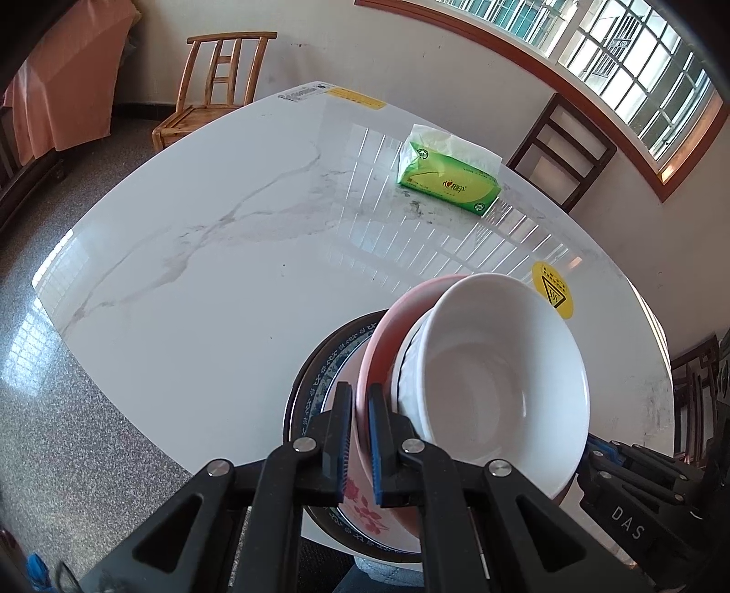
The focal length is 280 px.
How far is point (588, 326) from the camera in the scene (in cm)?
33.6

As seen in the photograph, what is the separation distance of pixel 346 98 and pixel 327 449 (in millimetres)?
640

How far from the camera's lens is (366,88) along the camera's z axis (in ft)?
2.857

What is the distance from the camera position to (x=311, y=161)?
12.87 inches

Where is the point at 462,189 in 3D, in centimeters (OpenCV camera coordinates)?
(13.5, -16.5, 32.3)

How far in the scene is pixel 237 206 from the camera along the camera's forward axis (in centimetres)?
26.4

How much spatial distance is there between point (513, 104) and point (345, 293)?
3.523 feet

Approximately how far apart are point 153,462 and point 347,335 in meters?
0.805

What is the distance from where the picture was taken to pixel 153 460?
564mm

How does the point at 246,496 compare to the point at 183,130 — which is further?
the point at 183,130

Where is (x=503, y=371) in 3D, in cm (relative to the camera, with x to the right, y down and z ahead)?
(9.0, 3.6, 15.8)

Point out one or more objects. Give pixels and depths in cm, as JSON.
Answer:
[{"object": "table", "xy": [219, 256], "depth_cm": 23.2}, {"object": "white bowl", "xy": [493, 388], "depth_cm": 15.6}, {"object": "dark-rimmed plate", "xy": [315, 379], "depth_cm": 18.2}, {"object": "pink plate", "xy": [388, 333], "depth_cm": 12.6}, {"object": "green tissue pack", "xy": [450, 183], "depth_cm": 31.7}]

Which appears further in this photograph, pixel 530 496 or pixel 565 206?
pixel 565 206

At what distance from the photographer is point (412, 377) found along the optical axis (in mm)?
100

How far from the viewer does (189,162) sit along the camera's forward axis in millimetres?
281

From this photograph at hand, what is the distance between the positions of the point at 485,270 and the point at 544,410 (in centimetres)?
21.3

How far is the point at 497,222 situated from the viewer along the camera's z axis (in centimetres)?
37.4

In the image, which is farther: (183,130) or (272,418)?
(183,130)
